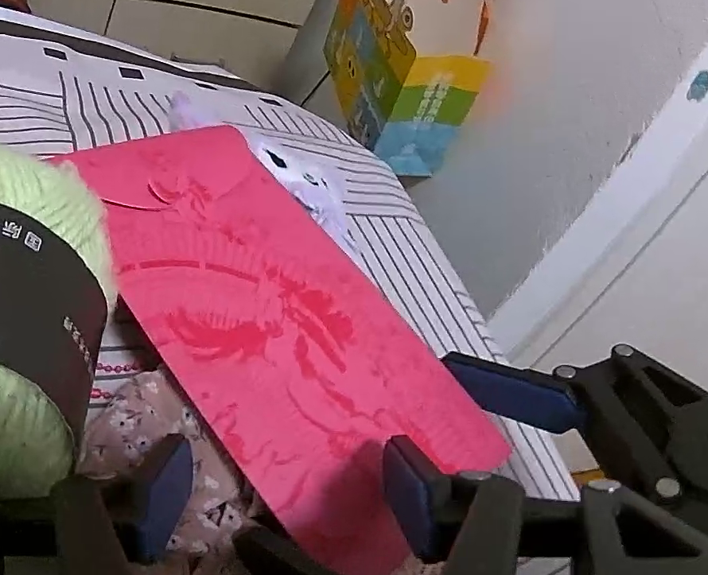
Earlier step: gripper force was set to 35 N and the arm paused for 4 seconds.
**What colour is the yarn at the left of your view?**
The yarn is pale green.

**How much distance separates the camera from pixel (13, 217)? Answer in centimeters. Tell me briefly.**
Maybe 12.0 centimetres.

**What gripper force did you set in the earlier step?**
35 N

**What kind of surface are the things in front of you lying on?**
They are lying on a white cloth with dark stripes.

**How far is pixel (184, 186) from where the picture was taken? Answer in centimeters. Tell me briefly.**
20.6 centimetres, roughly.

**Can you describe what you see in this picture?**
A pinkish-red envelope with an embossed design is near dark gripper fingers, with a ball of yarn, some floral fabric and a striped cloth around it and a colorful box or bag in the background.

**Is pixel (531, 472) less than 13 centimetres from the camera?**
no

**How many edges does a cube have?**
Twelve edges

